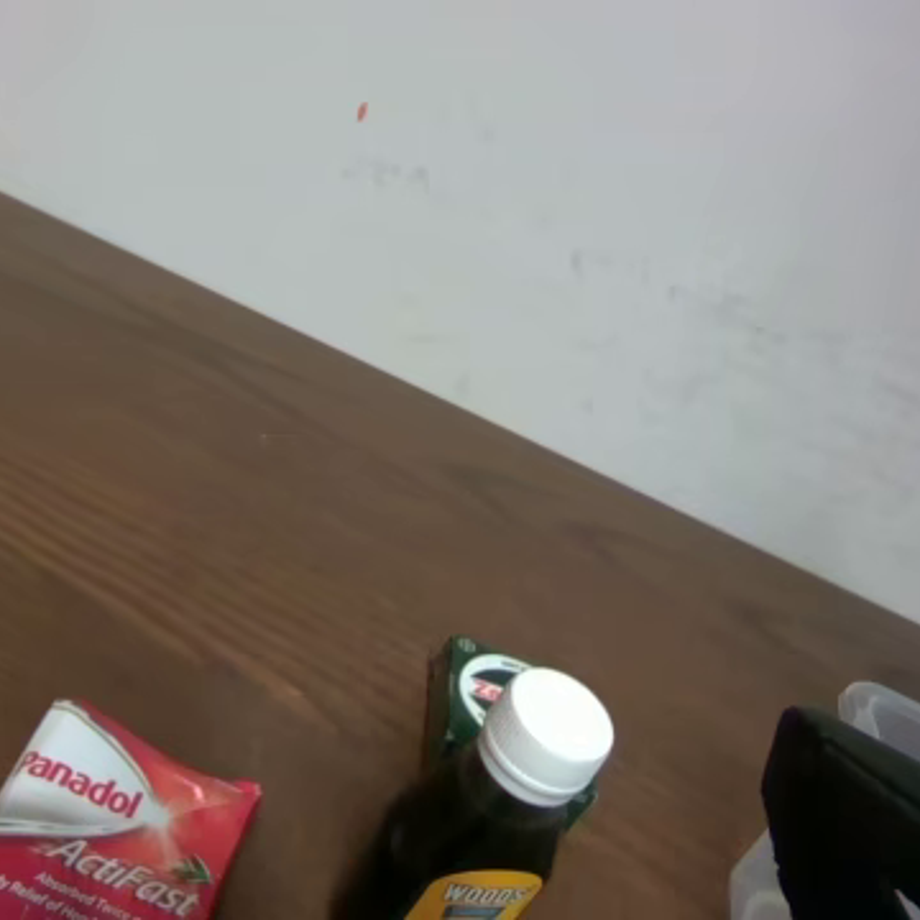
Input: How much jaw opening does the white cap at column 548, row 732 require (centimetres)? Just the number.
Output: 2.9
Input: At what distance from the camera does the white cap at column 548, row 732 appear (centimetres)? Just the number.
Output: 20.4
